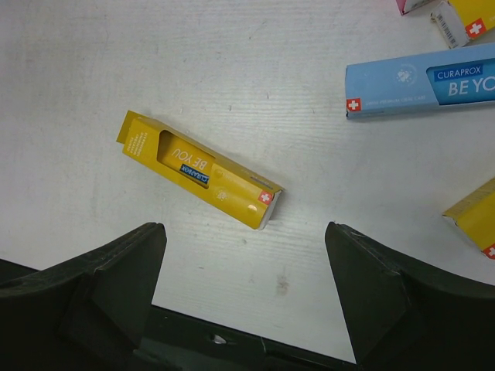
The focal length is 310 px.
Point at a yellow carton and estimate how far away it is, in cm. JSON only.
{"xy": [219, 181], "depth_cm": 27.1}
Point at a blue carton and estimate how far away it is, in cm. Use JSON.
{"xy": [456, 76], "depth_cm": 21.5}
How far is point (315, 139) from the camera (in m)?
0.275
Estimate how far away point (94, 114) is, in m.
0.352
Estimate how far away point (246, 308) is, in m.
0.308
